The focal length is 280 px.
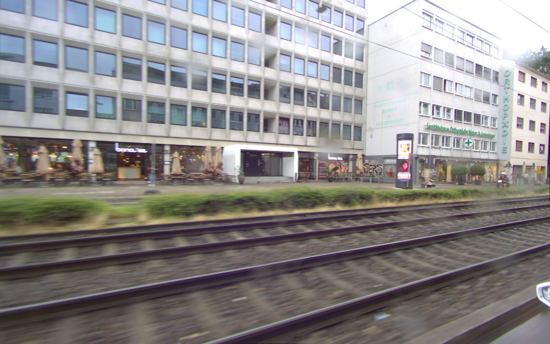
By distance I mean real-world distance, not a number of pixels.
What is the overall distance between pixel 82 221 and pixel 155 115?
53.5m

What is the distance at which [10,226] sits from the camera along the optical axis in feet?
20.2

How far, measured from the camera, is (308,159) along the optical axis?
110ft

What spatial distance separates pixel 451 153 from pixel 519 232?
3185 centimetres

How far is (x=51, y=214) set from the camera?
21.4 feet

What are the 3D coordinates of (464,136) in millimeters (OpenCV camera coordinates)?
(24411, -4788, 36817)

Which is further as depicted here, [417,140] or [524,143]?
[524,143]

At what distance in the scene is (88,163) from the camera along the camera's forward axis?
73.1 feet

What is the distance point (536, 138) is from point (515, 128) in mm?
7992

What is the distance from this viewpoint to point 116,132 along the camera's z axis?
23029mm

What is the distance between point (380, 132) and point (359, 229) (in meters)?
30.6

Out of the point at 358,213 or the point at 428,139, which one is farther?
the point at 428,139

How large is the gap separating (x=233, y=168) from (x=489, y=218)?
754 inches

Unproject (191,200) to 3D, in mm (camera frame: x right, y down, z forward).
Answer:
(-2437, 714, 8019)

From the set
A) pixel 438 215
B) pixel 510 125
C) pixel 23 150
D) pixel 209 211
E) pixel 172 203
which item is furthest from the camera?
pixel 510 125

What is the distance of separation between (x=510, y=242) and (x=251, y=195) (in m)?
6.83

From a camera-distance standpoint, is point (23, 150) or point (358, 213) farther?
point (23, 150)

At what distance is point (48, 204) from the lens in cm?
646

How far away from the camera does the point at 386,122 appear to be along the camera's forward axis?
1363 inches

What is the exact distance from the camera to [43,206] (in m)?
6.41

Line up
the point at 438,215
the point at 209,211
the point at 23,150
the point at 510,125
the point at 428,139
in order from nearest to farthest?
the point at 209,211, the point at 438,215, the point at 23,150, the point at 428,139, the point at 510,125

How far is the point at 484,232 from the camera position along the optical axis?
7.61 metres

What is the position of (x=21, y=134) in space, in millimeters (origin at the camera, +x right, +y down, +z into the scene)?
(-18241, -2683, 20143)
